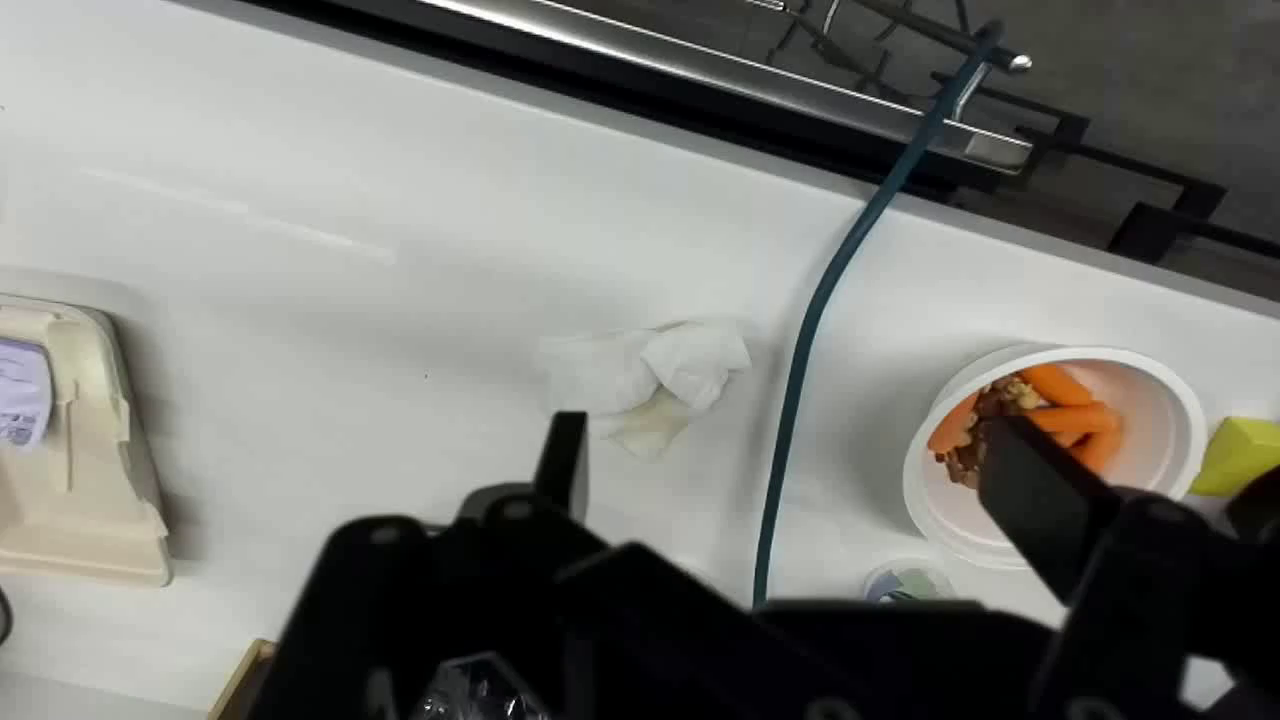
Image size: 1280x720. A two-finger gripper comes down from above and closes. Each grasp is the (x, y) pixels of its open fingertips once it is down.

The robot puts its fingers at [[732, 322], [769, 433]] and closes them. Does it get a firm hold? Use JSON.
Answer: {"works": false, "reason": "slips"}

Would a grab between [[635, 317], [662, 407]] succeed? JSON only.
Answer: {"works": true}

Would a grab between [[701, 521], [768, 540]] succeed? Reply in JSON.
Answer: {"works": false, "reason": "off_balance"}

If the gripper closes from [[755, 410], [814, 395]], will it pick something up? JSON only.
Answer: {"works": true}

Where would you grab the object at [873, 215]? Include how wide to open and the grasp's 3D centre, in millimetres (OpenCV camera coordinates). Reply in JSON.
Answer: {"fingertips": [[764, 381], [813, 391]], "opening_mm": 30, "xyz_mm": [86, 14, 436]}

